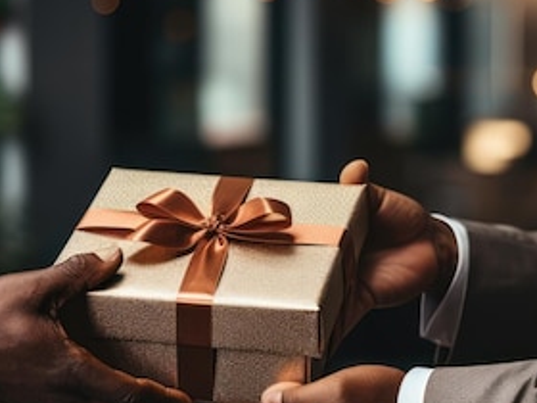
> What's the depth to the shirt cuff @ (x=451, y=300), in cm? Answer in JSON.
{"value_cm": 177.6}
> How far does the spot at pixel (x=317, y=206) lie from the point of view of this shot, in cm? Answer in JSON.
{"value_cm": 165.3}
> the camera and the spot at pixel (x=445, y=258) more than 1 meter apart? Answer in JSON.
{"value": true}
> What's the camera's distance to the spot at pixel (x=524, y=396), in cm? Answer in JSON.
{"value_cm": 150.8}
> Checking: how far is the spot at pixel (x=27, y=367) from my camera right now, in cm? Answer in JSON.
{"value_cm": 157.8}
